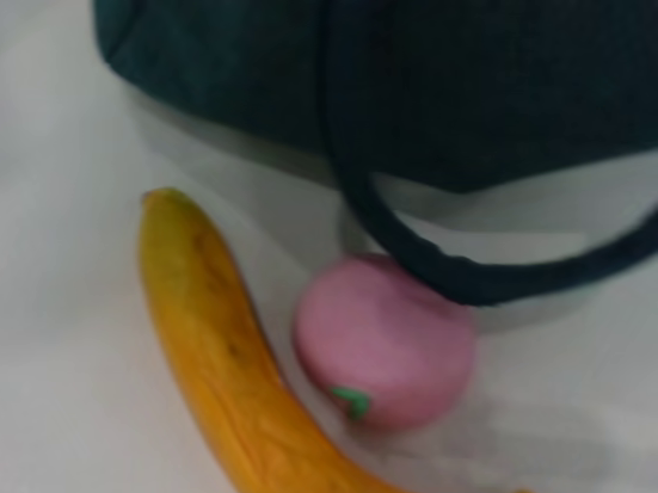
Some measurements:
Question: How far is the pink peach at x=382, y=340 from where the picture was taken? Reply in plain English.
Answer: Around 285 mm.

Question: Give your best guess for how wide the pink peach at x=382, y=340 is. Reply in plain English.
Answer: 75 mm wide.

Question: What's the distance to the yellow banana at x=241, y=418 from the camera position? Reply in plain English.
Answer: 282 mm or so.

